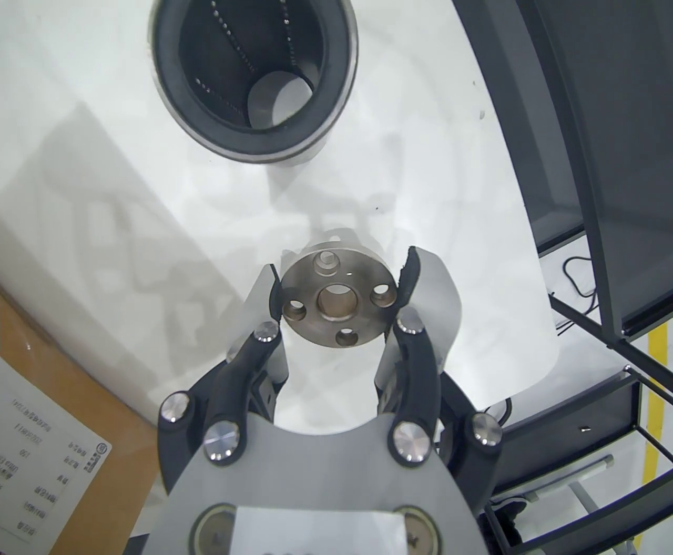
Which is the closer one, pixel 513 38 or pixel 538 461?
pixel 513 38

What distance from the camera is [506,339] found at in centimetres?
17.7

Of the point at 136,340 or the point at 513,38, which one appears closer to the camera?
the point at 136,340

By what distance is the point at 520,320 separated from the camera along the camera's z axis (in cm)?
17.2

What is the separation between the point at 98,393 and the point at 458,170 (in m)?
0.282

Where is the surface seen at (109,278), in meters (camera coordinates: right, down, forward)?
(-0.136, 0.004, 0.151)

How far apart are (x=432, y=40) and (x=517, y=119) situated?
0.726 m

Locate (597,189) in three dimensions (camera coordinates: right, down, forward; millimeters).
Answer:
(383, -117, 322)

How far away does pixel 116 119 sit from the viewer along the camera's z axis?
0.119 meters

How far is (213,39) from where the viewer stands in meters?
0.069

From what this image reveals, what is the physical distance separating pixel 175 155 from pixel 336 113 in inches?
4.11

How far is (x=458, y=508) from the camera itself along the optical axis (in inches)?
1.82

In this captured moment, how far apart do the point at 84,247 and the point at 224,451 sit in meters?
0.161

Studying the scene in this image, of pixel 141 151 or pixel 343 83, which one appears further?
pixel 141 151

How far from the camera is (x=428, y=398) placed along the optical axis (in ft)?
0.221

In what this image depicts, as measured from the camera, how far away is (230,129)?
6.3cm

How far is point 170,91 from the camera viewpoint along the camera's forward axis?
0.061m

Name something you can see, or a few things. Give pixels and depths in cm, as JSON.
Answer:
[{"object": "round metal flange", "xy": [336, 301], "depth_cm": 12.0}, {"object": "short metal cylinder", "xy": [252, 79], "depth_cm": 11.1}]
